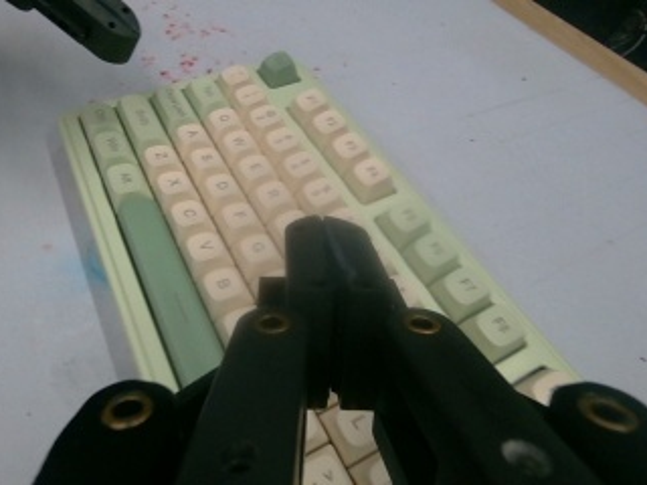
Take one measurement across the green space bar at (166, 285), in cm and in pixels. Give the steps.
Actual size ≈ 1.7 cm
Opposite edges: (145, 294), (189, 277)
Size in the image = √((189 − 145)² + (294 − 277)²) = 47 px
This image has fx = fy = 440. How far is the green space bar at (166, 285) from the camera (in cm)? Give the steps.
Depth = focal length × actual size / size in the image = 440 × 1.7 / 47 = 15.9 cm
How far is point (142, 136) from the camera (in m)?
0.21
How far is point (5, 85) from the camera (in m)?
0.27
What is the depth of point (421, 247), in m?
0.18
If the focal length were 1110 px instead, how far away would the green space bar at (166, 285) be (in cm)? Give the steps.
Depth = focal length × actual size / size in the image = 1110 × 1.7 / 47 = 40.1 cm
